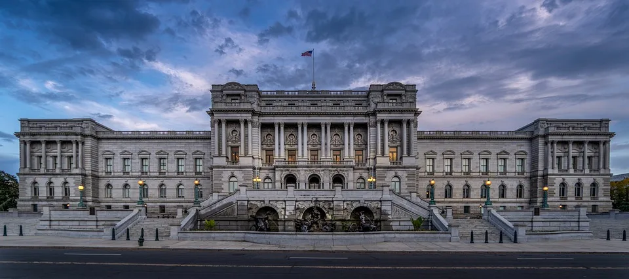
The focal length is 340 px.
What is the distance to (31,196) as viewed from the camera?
177ft

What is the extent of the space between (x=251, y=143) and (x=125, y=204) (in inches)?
950

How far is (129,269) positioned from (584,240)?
32.5 m

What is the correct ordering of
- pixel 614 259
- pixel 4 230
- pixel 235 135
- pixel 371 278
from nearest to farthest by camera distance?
pixel 371 278 < pixel 614 259 < pixel 4 230 < pixel 235 135

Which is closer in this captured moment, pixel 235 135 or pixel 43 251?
pixel 43 251

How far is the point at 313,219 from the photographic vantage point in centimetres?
3161

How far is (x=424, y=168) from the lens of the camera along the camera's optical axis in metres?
57.0

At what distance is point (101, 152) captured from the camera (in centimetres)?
5700

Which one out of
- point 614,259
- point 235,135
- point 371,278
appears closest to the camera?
point 371,278

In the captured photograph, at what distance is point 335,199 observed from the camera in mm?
36969

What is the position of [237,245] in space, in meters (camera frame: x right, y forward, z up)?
(-5.07, 22.66, -7.02)

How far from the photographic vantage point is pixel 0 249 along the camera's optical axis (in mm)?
21516

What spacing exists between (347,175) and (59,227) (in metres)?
34.6

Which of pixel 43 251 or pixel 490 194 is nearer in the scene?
pixel 43 251

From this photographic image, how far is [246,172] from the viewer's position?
50.8 meters

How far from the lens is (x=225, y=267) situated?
51.0 feet

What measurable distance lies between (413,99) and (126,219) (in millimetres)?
42195

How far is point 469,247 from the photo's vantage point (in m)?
22.3

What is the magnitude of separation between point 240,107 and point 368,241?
34.0 metres

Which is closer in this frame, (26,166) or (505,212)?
(505,212)

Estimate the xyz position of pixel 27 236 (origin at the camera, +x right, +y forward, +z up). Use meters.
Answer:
(-24.92, 29.83, -8.38)

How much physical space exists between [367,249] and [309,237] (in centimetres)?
409

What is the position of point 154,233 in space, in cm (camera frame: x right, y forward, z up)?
(-1364, 2939, -804)
